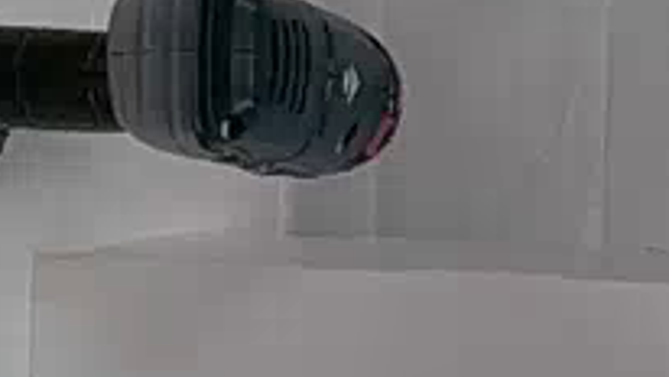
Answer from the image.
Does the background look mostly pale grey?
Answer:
Yes, mostly pale grey
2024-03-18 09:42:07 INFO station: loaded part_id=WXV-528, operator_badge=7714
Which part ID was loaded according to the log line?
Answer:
The part ID loaded was WXV-528.
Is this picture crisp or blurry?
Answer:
Blurry and low resolution
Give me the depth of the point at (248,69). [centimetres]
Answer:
Approximately 15.2 centimeters.
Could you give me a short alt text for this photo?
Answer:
A dark, rounded object with slotted vents and a touch of red reaches in over a pale grey surface.
